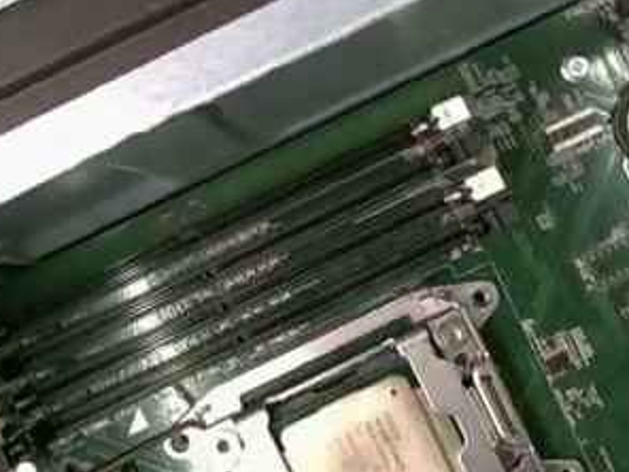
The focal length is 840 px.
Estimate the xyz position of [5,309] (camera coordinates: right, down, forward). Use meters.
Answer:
(-0.087, 0.021, 0.242)

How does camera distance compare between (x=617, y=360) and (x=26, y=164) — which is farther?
(x=617, y=360)

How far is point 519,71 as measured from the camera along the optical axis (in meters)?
0.23

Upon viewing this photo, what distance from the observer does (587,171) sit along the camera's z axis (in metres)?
0.23

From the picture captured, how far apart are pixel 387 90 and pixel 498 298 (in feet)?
0.22

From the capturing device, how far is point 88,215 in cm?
23.4

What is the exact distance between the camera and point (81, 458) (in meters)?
0.24

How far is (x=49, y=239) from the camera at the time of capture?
0.24 meters

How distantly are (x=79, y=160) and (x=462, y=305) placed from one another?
15.9 cm

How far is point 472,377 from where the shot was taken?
0.23 m

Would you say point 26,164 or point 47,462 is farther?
point 47,462

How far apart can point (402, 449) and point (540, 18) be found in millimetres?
126

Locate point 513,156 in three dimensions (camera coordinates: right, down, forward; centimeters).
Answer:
(5.6, -2.3, 23.5)

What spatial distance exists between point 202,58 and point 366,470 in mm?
166

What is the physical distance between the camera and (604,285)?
235 millimetres

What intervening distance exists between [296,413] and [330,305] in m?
0.03

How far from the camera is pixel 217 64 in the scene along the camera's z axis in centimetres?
9.0

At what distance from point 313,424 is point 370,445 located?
0.02 m

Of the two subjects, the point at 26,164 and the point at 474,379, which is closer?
the point at 26,164

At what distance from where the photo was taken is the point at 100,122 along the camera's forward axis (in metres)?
0.09

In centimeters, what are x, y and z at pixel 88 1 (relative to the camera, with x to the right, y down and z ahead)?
(-2.4, -2.5, 8.9)
